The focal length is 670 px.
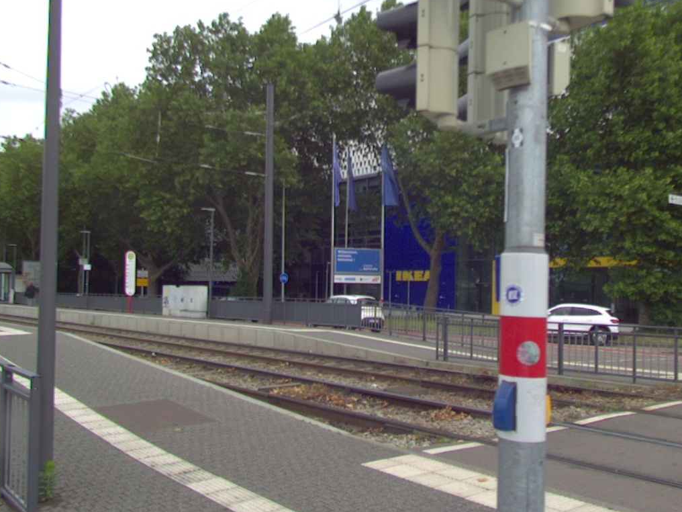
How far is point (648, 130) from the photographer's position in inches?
1209

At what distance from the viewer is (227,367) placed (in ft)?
49.2

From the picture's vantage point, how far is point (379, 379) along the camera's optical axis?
1209 centimetres

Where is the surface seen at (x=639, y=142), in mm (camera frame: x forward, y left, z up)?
(30217, -13538, 5011)

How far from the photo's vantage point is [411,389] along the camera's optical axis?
10841 mm

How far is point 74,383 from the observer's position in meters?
8.84

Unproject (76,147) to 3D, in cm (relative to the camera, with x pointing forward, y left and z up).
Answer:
(6463, 2511, 1002)

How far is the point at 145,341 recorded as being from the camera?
78.3 feet

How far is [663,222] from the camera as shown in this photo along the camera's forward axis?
94.7ft

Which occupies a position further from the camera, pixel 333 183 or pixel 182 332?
pixel 333 183

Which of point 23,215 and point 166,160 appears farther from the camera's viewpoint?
point 23,215

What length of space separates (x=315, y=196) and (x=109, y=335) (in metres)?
24.1

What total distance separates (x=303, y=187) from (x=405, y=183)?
7080mm

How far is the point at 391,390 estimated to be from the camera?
449 inches

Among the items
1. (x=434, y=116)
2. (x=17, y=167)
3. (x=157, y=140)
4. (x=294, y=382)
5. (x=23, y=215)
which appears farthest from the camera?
(x=23, y=215)

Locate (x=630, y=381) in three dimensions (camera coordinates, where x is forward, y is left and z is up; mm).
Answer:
(11905, -5233, -2189)

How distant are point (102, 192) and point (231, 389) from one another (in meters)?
47.4

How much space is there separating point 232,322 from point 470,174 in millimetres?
18047

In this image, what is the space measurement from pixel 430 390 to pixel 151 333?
17.0m

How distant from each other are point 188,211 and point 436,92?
44.6 metres

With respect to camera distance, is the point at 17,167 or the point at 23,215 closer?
the point at 17,167

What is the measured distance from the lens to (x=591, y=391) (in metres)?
10.5

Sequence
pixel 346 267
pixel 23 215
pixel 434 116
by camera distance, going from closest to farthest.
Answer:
pixel 434 116 → pixel 346 267 → pixel 23 215
